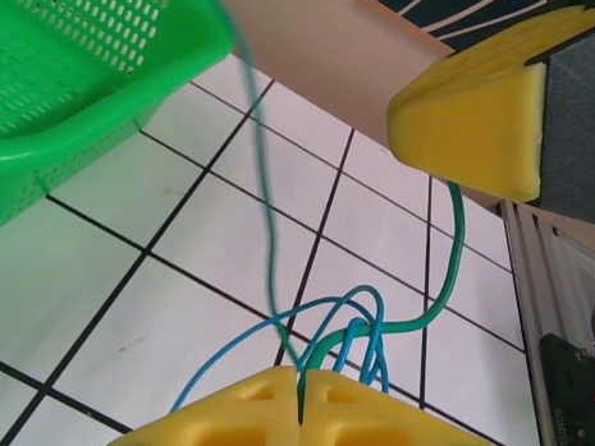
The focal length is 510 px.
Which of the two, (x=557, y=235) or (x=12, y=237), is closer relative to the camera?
(x=12, y=237)

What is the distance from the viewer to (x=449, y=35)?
525mm

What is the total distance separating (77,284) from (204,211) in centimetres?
10.6

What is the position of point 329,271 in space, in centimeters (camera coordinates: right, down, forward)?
(2.3, 3.6, 37.3)

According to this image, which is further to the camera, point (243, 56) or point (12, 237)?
point (243, 56)

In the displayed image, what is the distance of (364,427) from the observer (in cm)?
7.3

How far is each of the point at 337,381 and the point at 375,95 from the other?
1.737ft

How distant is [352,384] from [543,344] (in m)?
0.409

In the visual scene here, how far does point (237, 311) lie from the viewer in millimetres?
309

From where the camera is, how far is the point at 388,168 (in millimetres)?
525

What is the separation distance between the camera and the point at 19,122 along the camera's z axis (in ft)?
1.057

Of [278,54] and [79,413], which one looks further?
[278,54]

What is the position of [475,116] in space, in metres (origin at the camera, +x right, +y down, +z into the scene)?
(0.043, -0.026, 0.123)

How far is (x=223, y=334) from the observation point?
29.4 cm

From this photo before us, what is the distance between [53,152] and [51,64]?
8.56 inches

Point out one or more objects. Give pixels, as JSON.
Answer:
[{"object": "green cable", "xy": [451, 271]}, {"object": "thinner teal strand", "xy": [260, 156]}]

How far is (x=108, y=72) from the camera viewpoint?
0.387 metres

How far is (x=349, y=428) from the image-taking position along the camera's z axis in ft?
0.237
